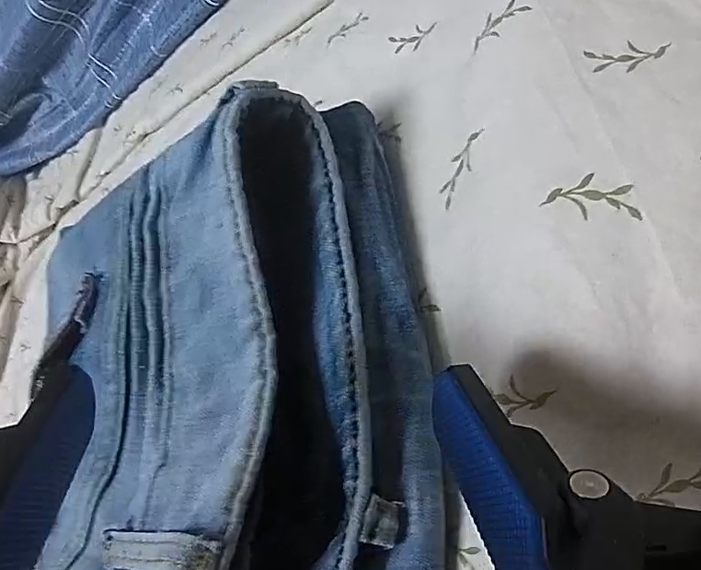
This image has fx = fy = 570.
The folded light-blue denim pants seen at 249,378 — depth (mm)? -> Around 163 millimetres.
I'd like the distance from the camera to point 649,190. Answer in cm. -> Depth: 13.2 centimetres.
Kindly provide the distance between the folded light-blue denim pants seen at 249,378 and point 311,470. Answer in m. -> It's about 0.032 metres.
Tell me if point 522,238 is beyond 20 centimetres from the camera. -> no
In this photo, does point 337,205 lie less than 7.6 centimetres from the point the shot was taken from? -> no
